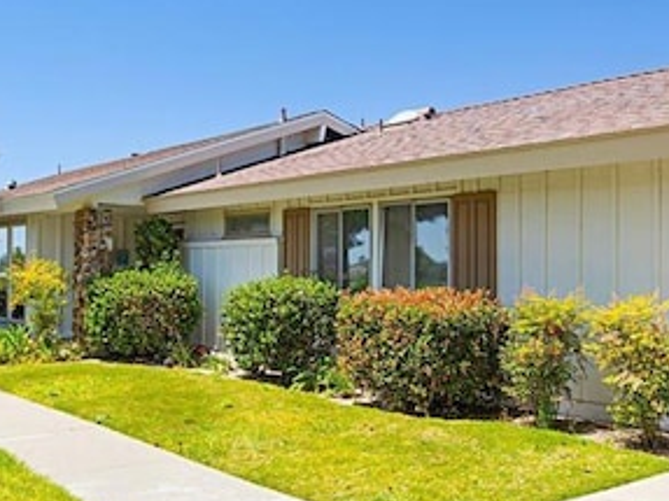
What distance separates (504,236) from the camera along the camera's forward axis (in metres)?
10.3

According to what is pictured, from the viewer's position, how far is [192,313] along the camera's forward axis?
13.5 meters

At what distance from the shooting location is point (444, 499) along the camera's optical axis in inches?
240

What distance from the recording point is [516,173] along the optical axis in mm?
9614

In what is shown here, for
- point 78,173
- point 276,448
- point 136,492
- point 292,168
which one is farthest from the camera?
point 78,173

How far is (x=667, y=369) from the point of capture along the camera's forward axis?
7.93 metres

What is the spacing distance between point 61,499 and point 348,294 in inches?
234

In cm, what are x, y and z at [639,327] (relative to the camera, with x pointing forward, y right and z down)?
(813, 290, 73)

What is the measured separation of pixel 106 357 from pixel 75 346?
86 centimetres

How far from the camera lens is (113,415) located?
9017 millimetres

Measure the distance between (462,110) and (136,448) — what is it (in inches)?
377

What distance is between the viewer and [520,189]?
10.2 metres

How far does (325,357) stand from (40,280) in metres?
5.66

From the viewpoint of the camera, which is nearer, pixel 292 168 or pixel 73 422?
pixel 73 422

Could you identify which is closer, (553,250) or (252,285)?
(553,250)

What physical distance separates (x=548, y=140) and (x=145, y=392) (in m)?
5.73

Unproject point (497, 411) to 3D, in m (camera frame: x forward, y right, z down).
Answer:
(9.69, 1.86, 1.86)

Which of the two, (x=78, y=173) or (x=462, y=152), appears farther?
(x=78, y=173)

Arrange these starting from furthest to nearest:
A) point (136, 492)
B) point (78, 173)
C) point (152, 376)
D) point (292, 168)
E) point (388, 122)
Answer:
1. point (78, 173)
2. point (388, 122)
3. point (292, 168)
4. point (152, 376)
5. point (136, 492)

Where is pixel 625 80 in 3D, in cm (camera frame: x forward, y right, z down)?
(1238, 423, -250)

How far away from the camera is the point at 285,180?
41.0 feet

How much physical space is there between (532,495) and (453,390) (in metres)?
3.01

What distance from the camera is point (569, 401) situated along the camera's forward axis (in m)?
9.29
